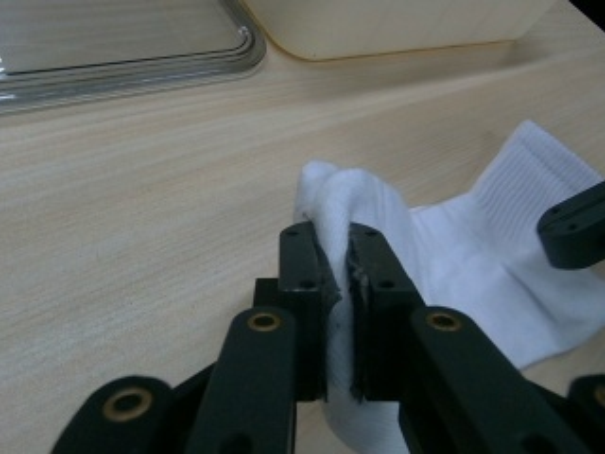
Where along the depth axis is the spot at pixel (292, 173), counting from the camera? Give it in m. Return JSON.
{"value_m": 0.196}

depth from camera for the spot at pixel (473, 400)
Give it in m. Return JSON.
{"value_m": 0.053}

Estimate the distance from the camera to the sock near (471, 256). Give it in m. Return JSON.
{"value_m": 0.205}

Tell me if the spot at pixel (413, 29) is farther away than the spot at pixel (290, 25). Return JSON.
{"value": true}

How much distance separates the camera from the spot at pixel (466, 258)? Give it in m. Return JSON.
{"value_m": 0.204}

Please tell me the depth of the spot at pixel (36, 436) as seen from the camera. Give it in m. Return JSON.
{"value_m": 0.110}

